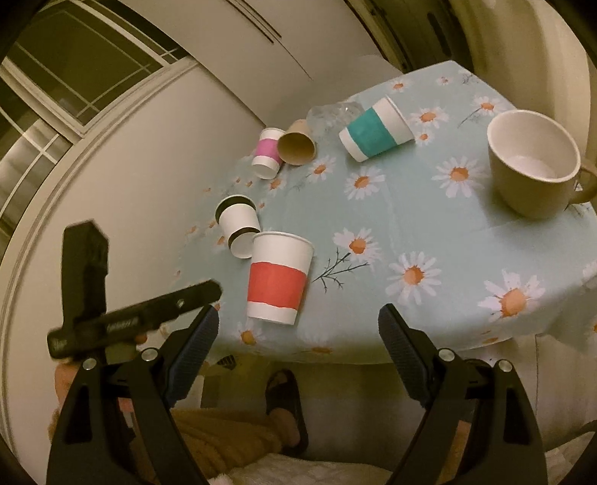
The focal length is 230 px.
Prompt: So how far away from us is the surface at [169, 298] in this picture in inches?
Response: 5.9

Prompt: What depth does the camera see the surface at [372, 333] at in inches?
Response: 7.8

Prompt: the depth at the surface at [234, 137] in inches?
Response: 53.1

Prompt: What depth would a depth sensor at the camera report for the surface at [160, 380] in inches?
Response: 2.4

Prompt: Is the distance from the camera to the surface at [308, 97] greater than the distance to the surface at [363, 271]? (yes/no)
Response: yes

